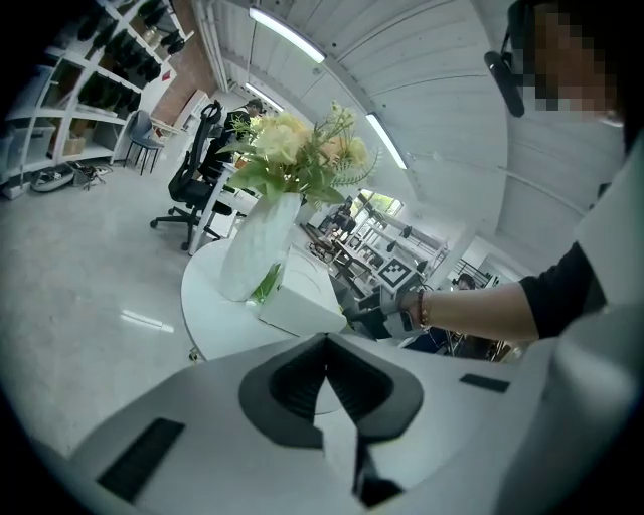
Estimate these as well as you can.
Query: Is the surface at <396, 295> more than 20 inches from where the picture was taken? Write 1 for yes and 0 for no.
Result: 0
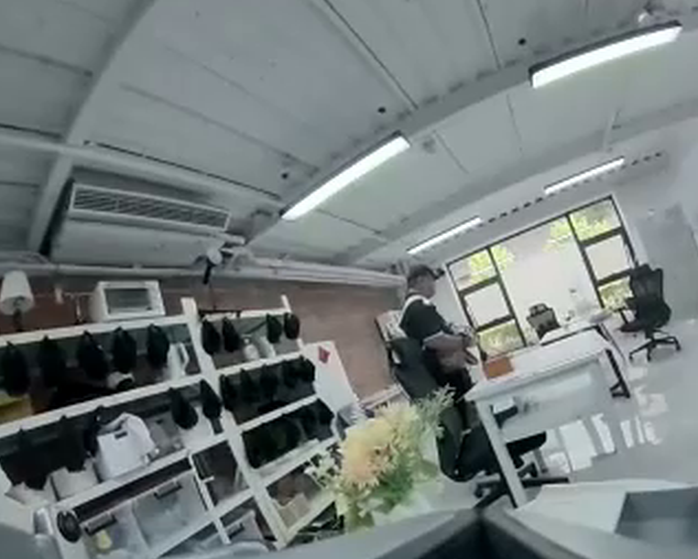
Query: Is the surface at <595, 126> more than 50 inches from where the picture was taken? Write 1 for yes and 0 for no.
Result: 1
